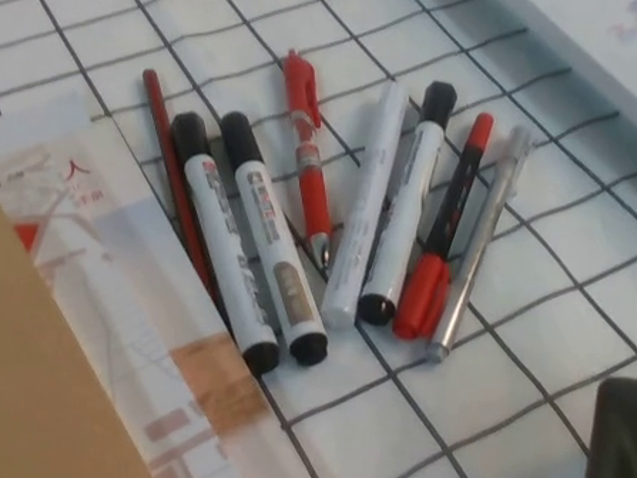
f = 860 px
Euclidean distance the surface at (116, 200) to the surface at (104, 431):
13.3 cm.
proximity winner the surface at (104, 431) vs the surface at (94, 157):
The surface at (104, 431).
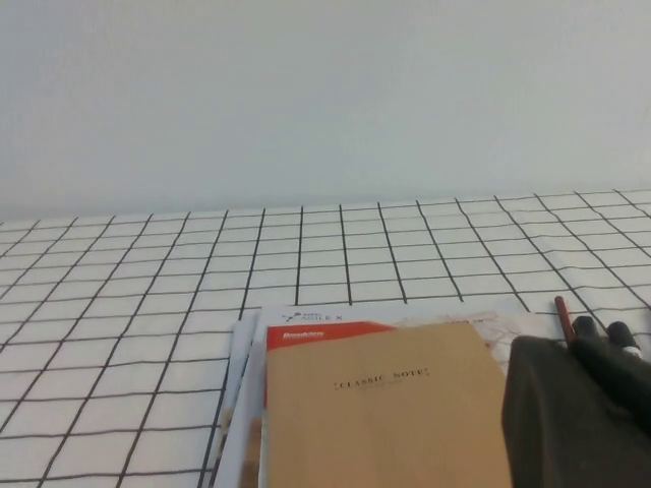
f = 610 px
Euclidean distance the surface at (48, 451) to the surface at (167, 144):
43.9 cm.
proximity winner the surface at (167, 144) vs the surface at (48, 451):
The surface at (48, 451).
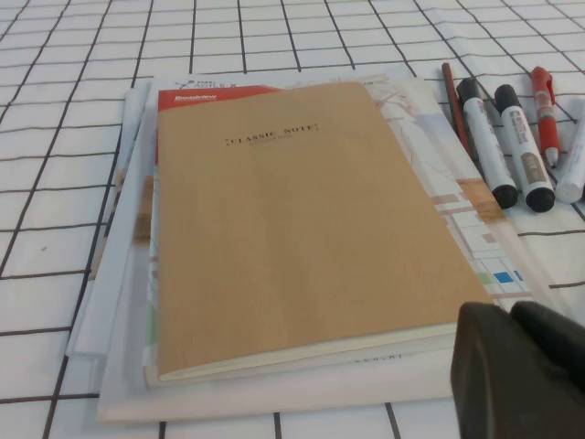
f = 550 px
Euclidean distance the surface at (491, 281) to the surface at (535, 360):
18.0 cm.
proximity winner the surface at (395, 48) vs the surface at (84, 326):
The surface at (84, 326).
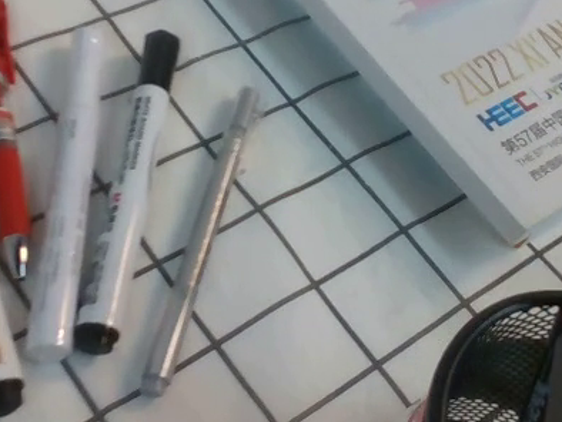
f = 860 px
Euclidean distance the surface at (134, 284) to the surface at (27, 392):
5.4 cm.
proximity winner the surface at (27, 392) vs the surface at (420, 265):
The surface at (27, 392).
